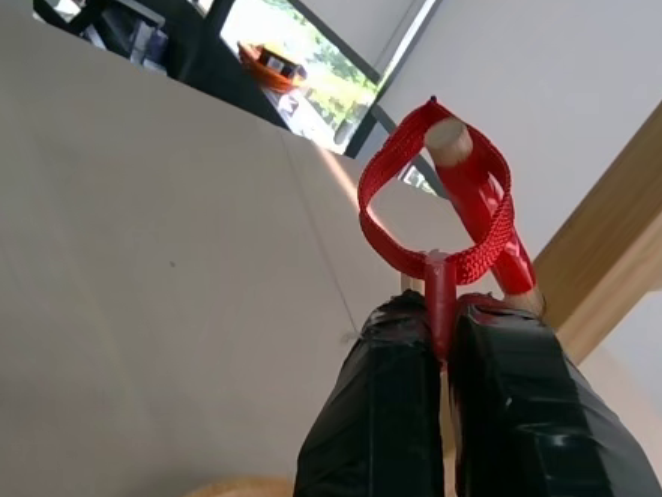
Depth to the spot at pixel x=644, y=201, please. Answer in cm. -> roughly 13.1 cm
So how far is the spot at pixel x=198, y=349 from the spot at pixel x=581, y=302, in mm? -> roughly 222 mm
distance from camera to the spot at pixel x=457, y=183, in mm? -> roughly 96 mm
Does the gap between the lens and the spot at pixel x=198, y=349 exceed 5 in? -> yes
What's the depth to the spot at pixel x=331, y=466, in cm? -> roughly 6.1 cm
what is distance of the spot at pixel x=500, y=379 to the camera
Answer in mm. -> roughly 65 mm
